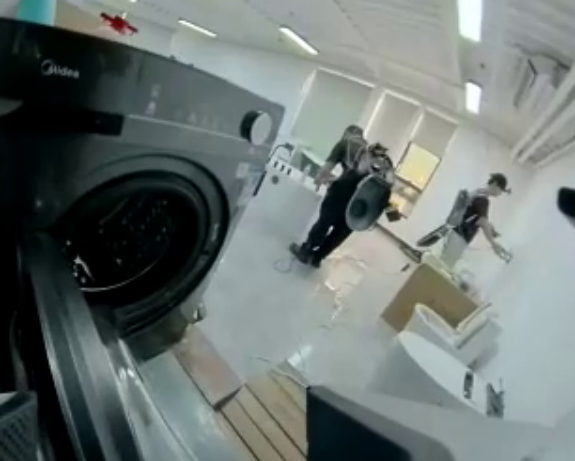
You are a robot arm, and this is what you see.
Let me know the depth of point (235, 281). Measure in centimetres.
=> It's about 205.4 centimetres away.
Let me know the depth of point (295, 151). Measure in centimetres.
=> It's about 611.3 centimetres away.
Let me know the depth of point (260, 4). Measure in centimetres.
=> It's about 435.3 centimetres away.
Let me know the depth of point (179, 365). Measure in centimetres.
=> It's about 89.6 centimetres away.
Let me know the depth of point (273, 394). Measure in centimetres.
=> It's about 117.5 centimetres away.
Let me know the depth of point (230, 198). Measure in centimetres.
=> It's about 64.0 centimetres away.
